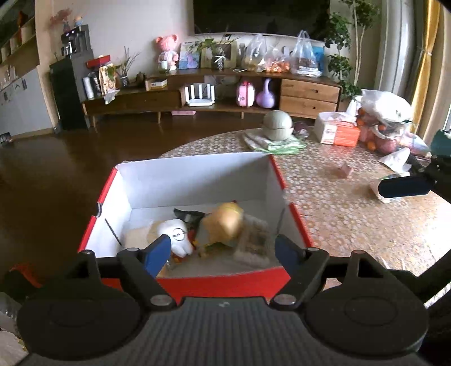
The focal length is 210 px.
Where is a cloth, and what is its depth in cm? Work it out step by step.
Pixel: (254, 137)
Edge pixels: (242, 136), (301, 149)
Apparent size = √((301 - 242)² + (149 - 136)²) = 60 px
True size ≈ 17.7 cm
Distance from the camera = focal length · true size / apparent size = 210 · 17.7 / 60 = 62.0 cm
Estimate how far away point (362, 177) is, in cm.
47.9
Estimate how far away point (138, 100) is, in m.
1.768
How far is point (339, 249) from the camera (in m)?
0.324
